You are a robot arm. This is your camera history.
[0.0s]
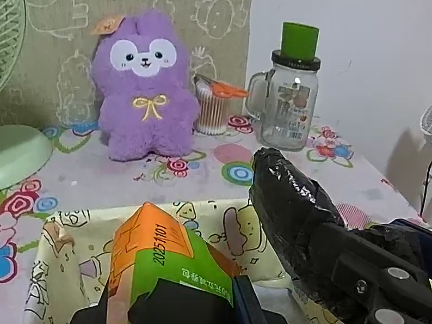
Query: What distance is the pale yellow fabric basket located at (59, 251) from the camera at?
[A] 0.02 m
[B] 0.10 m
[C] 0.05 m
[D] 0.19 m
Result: [D] 0.19 m
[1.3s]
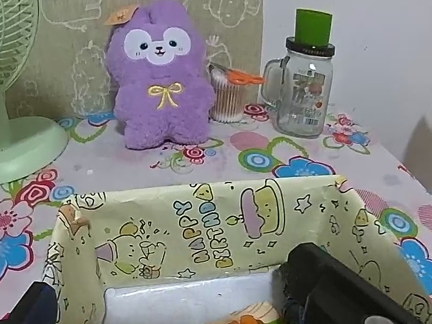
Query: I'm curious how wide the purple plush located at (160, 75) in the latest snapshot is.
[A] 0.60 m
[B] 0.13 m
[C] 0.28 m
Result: [B] 0.13 m
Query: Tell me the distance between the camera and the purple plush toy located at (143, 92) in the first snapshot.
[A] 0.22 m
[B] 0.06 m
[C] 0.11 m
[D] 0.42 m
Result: [D] 0.42 m
